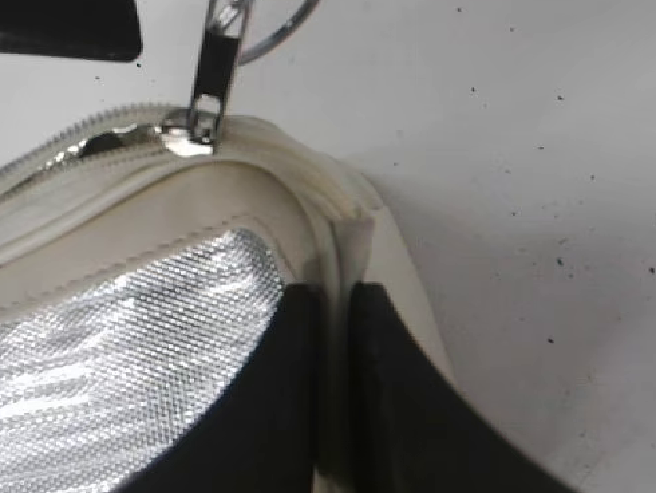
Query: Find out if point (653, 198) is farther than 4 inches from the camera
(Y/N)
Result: Y
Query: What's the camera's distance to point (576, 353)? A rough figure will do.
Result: 21 centimetres
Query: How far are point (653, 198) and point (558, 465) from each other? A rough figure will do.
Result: 9 centimetres
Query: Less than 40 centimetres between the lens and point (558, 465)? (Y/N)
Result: Y
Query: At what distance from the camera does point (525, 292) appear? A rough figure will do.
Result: 21 centimetres
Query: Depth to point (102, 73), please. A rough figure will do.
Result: 25 centimetres
